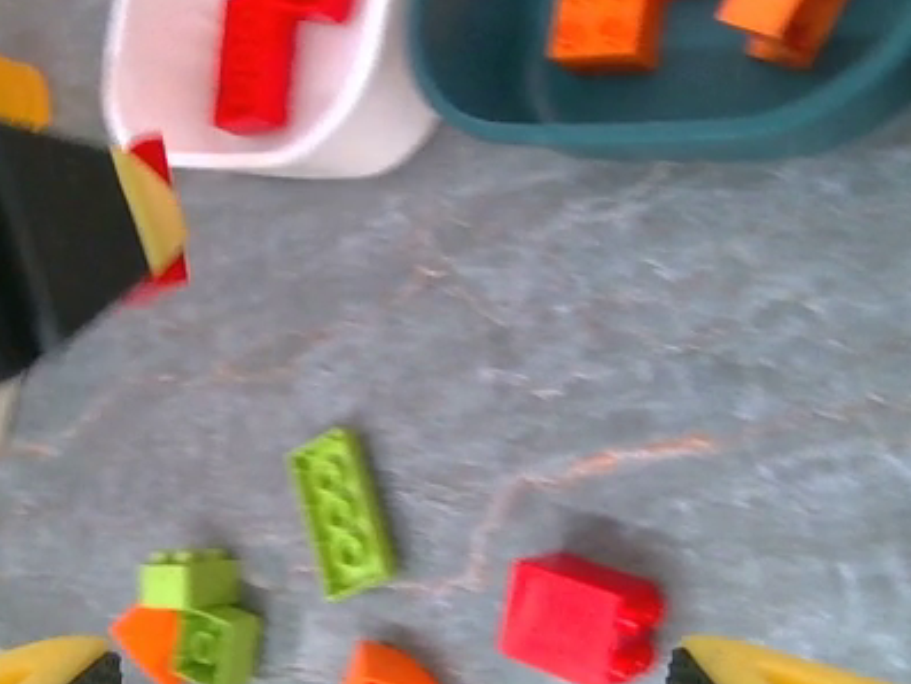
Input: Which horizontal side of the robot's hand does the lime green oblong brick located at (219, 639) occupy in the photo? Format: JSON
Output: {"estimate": "left"}
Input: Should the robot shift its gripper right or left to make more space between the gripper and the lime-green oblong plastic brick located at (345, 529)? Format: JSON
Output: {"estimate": "right"}
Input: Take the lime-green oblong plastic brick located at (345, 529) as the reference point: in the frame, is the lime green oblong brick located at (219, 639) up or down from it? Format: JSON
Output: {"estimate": "down"}
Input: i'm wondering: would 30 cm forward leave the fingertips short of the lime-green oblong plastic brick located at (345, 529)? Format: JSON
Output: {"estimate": false}
